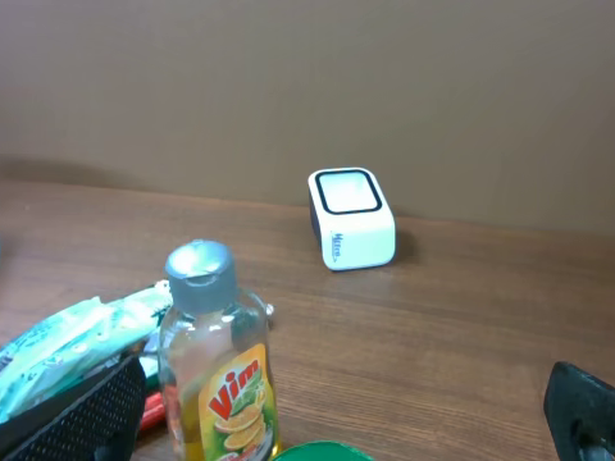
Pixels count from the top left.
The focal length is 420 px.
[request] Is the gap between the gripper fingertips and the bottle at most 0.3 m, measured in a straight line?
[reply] Yes
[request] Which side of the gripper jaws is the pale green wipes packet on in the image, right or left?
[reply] Left
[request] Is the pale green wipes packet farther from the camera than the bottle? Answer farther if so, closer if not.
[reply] Farther
